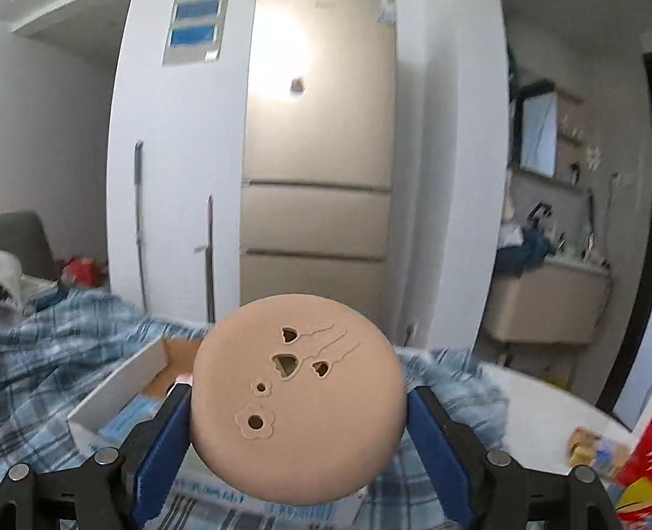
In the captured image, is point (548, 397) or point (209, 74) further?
point (209, 74)

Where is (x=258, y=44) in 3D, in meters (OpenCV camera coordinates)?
(-0.222, -0.802, 0.995)

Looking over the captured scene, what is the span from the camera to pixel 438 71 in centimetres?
131.3

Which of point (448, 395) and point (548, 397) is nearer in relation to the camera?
point (448, 395)

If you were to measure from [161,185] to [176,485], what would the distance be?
1.70 meters

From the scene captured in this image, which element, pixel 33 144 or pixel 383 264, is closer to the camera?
pixel 383 264

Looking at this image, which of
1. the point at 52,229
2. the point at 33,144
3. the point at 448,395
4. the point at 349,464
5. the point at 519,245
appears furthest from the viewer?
the point at 52,229

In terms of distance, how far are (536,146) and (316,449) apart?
222.6cm

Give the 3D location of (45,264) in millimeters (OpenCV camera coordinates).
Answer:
(-953, -31, 845)

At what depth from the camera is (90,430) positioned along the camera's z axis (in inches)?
8.31

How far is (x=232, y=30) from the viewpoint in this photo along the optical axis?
1.40 meters

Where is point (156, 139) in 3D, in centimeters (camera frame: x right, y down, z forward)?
(-88.0, -69.3, 152.8)

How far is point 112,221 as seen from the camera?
161.5 cm

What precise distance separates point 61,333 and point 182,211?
4.512 ft

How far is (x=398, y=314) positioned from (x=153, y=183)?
1514 millimetres

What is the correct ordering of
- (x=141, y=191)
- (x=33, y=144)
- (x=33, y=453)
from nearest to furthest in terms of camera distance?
(x=33, y=453)
(x=141, y=191)
(x=33, y=144)

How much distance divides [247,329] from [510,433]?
0.35 meters

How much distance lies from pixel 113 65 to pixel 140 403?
4.02 m

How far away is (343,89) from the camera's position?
1.04 meters

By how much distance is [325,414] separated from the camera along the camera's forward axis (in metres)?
0.09

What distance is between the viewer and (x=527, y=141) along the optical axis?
1.73 metres

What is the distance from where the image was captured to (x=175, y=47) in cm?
140.6

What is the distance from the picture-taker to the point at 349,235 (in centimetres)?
116.3
